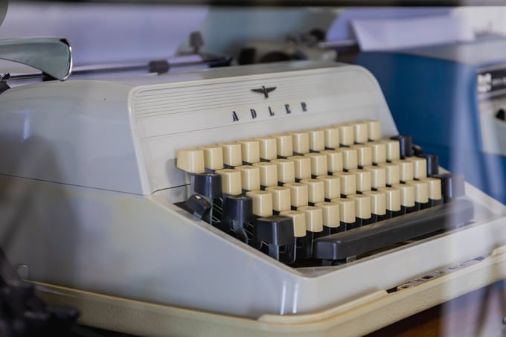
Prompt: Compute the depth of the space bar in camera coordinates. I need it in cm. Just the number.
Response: 105.8

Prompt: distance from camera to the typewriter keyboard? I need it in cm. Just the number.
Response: 107.9

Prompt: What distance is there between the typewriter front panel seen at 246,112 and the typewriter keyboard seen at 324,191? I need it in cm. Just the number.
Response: 11.0

